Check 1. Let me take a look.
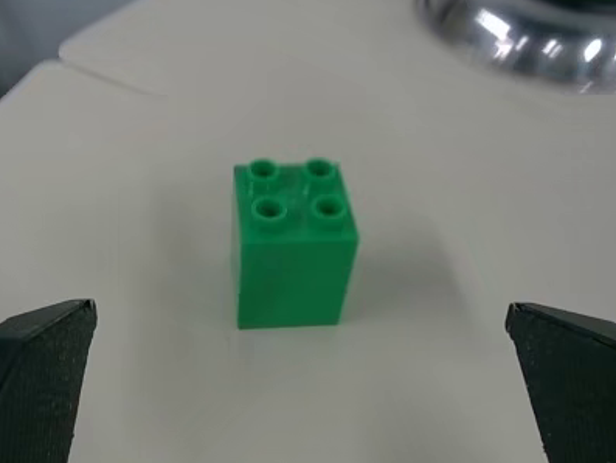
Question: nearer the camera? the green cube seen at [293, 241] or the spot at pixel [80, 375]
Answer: the spot at pixel [80, 375]

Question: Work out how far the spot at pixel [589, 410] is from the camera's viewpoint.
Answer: 3.2 inches

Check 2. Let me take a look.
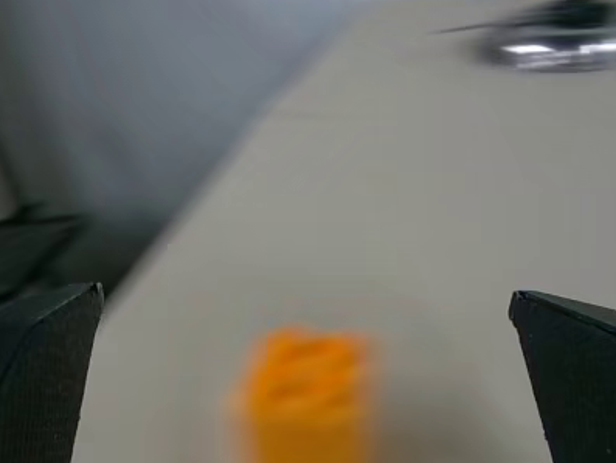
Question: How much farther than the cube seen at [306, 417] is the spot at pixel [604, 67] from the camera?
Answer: 11.2 inches

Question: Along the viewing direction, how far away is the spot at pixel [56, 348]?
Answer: 3.1 inches

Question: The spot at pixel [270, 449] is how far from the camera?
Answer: 6.3 inches

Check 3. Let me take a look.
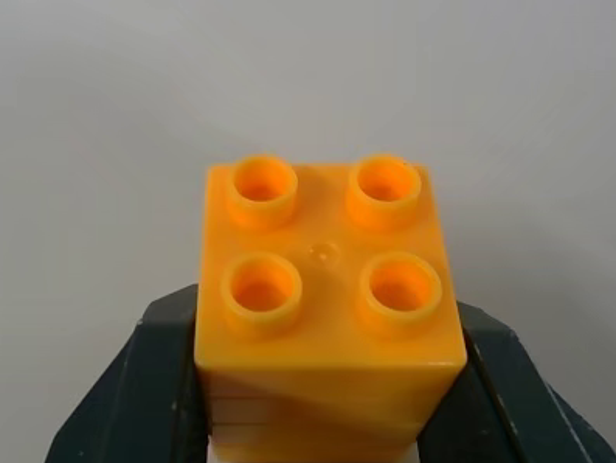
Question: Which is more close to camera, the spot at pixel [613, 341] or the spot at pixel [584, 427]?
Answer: the spot at pixel [584, 427]

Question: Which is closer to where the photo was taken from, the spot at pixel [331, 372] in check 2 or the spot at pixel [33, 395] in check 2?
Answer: the spot at pixel [33, 395] in check 2

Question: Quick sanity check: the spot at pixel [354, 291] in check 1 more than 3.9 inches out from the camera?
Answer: yep

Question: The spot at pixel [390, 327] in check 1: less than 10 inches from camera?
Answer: yep

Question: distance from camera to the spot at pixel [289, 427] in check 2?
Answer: 6.2 inches

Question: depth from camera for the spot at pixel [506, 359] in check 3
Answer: 2.9 inches

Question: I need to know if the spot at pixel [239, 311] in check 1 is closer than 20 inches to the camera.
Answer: yep

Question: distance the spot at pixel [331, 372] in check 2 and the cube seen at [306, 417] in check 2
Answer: 0.6 inches

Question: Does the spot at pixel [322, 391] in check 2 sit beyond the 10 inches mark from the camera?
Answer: nope

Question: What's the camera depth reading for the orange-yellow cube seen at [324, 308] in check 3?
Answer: 2.9 inches

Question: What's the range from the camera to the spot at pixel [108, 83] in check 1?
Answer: 10.7 inches

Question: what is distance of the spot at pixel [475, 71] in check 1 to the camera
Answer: 11.6 inches

